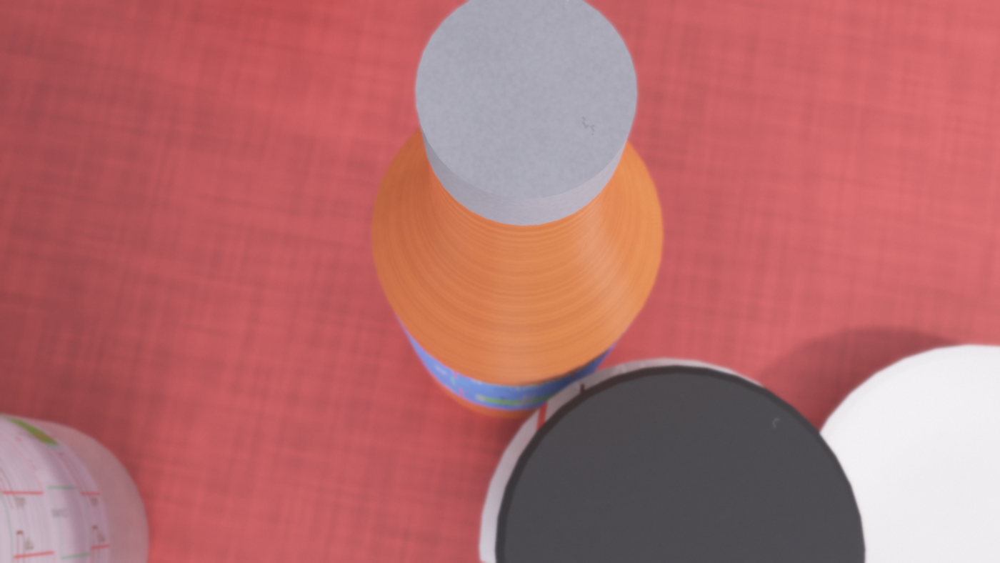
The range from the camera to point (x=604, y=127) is 17.5 cm.
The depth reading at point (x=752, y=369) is 40.1 cm.
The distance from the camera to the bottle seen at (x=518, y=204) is 17.7 cm.
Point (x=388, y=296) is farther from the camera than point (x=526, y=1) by 8.6 cm.
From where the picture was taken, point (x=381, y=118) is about 41.4 cm away.
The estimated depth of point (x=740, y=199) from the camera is 41.0 cm.
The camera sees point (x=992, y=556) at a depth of 38.8 cm.
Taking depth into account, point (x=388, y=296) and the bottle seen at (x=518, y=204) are 9.1 cm apart.
